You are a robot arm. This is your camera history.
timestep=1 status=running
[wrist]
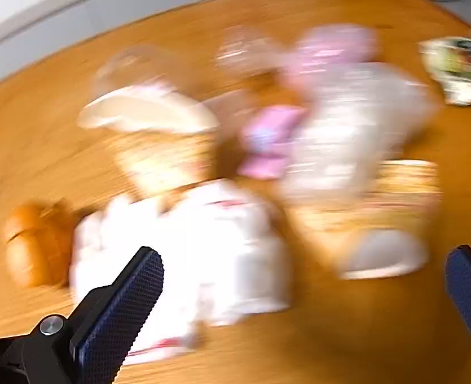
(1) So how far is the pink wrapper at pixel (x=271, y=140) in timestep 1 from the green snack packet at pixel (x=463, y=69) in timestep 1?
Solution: Around 8.3 inches
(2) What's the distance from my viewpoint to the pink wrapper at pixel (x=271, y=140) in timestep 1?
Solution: Around 10.2 inches
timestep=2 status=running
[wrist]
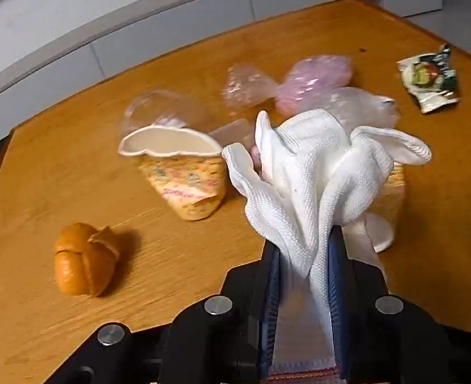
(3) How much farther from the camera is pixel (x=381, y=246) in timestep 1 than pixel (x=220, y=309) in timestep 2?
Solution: 4.3 inches
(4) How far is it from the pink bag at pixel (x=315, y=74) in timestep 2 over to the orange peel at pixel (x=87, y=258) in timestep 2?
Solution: Around 11.4 inches
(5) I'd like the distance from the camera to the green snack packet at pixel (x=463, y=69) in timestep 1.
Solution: Around 10.8 inches
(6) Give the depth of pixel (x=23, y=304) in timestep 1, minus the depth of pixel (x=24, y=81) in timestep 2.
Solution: -37.0 inches
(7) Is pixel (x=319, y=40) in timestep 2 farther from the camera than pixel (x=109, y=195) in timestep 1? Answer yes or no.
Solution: Yes
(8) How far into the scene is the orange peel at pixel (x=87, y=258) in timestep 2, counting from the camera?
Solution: Around 10.7 inches
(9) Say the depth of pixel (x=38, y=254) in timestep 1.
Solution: Around 8.7 inches
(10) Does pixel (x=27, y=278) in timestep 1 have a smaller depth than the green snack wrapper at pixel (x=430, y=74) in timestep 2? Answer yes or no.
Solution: Yes
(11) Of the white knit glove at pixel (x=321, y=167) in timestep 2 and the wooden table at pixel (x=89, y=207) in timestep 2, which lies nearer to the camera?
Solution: The white knit glove
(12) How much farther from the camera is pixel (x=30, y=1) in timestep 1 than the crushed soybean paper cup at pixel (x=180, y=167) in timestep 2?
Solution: 34.9 inches
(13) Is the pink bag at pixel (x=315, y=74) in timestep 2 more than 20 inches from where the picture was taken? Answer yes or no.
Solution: No
